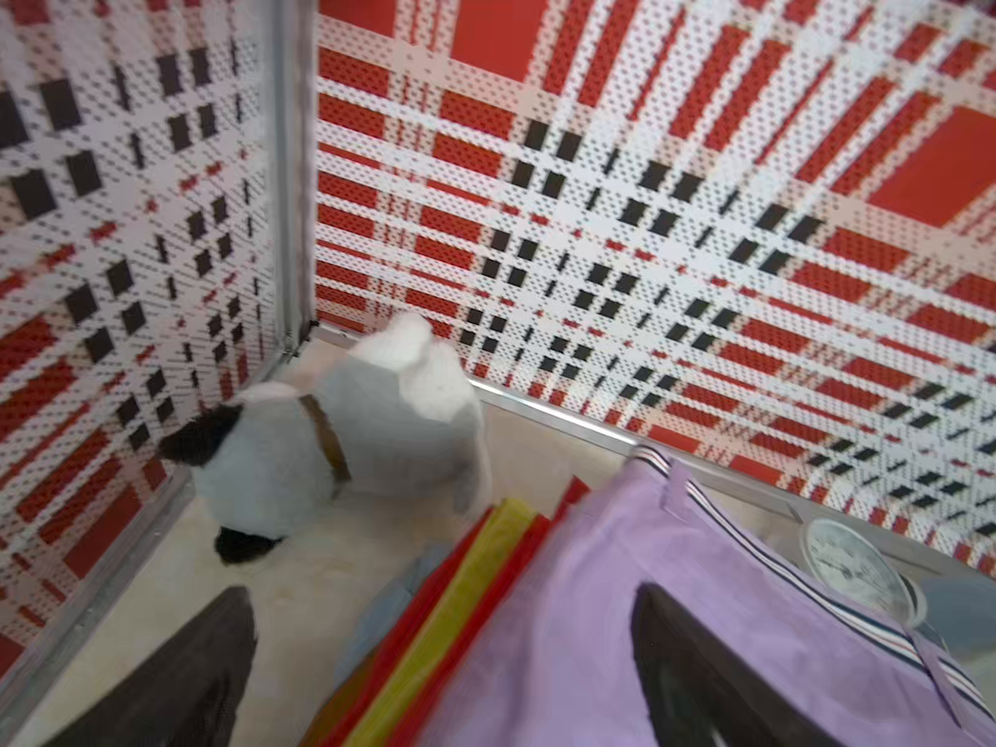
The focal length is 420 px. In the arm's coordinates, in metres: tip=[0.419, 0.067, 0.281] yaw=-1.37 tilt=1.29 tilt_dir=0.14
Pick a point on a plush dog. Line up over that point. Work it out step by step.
Plush dog: pixel (338, 434)
Where the gripper would land: (366, 734)
Offset right in the picture ≈ -0.043 m
Offset up in the picture ≈ 0.179 m
Picture right, in the arm's axes = (cos(yaw), sin(yaw)) = (cos(-1.37), sin(-1.37)) = (0.199, -0.980)
Picture up, in the arm's axes = (-sin(yaw), cos(yaw)) = (0.980, 0.199)
Move = offset right × picture right + offset up × picture up = -0.043 × (0.199, -0.980) + 0.179 × (0.980, 0.199) = (0.167, 0.078) m
Goal = tip + move = (0.419, 0.067) + (0.167, 0.078) = (0.586, 0.145) m
Distance to move = √(0.167² + 0.078²) = 0.184 m
Already lined up (within 0.02 m)? 0.184 ≥ 0.02, so no
